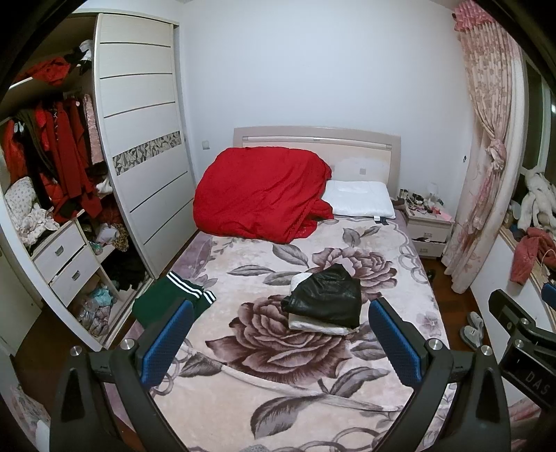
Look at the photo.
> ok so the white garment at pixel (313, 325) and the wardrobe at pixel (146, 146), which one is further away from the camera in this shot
Looks like the wardrobe.
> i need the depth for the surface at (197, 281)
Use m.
The surface at (197, 281) sits about 0.774 metres away.
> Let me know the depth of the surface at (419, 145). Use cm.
Estimated at 116.4 centimetres.
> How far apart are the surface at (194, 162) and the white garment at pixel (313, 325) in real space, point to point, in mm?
Estimated: 1512 millimetres.
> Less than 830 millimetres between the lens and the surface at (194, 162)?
no
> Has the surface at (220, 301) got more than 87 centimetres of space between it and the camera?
no
